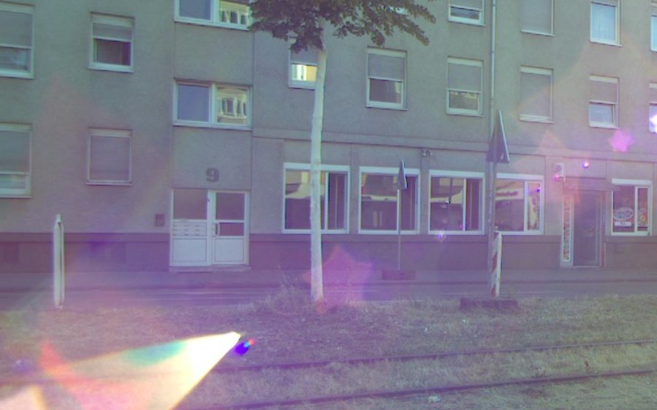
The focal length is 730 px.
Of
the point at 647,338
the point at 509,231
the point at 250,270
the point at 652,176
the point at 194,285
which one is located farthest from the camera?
the point at 652,176

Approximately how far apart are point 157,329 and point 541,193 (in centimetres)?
1638

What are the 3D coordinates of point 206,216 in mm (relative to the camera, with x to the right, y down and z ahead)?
(-3066, 287, 20170)

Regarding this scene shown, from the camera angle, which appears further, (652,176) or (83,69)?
(652,176)

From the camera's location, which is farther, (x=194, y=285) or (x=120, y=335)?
(x=194, y=285)

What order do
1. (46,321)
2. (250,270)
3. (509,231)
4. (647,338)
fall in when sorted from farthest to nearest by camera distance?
1. (509,231)
2. (250,270)
3. (46,321)
4. (647,338)

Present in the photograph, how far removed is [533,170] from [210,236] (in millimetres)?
9936

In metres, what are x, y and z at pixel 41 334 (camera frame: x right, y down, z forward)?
(-2.88, 1.29, 8.35)

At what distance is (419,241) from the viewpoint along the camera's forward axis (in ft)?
70.3

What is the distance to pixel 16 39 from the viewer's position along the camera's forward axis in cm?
1906

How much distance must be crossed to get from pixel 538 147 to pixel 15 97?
14185 millimetres

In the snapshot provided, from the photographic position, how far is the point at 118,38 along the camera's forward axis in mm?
22785

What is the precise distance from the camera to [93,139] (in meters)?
19.5

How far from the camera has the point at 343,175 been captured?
2102cm

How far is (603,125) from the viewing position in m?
23.1

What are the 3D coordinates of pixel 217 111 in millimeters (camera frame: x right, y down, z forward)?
(-3443, -2898, 24957)

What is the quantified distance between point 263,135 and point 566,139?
9.62 m

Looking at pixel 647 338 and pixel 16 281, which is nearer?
pixel 647 338

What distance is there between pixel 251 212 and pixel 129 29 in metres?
5.25

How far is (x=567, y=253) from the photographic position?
2297 centimetres

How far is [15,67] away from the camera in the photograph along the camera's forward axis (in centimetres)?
1910

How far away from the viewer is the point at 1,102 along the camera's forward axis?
18.9 meters

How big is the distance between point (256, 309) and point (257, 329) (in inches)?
38.2
